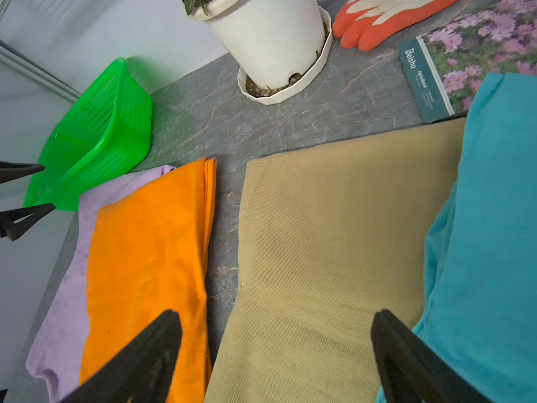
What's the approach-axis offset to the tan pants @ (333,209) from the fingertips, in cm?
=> 14.4 cm along the approach axis.
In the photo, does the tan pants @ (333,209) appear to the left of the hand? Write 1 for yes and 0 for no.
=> 0
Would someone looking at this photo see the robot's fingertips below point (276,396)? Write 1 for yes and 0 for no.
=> 0.
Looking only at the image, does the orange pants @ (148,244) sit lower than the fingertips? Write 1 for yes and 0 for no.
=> 0.
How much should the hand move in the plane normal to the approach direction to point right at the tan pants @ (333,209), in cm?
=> Aligning the claw with the tan pants @ (333,209) in the gripper's own frame takes 6.4 cm to the right and 2.7 cm down.
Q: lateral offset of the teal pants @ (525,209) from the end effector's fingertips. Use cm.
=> Just about 15.5 cm to the right.
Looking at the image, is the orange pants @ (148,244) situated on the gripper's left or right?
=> Easy: left.
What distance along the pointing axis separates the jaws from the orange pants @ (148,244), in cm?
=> The orange pants @ (148,244) is 21.3 cm ahead.
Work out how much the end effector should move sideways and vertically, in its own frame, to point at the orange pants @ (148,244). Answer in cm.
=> Go 18.8 cm to the left and 12.2 cm down.
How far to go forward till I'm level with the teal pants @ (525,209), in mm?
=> 60 mm more.
